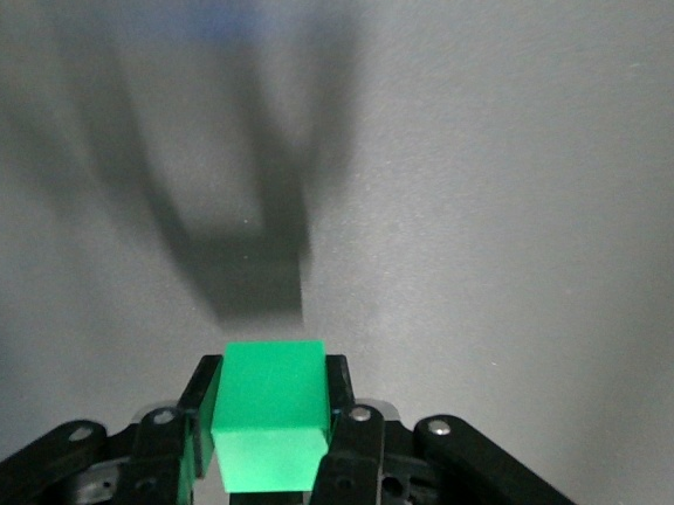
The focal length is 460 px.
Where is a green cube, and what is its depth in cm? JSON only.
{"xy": [269, 429], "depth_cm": 12.5}
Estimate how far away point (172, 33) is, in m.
0.132
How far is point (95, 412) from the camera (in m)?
0.218
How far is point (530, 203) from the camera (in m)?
0.169
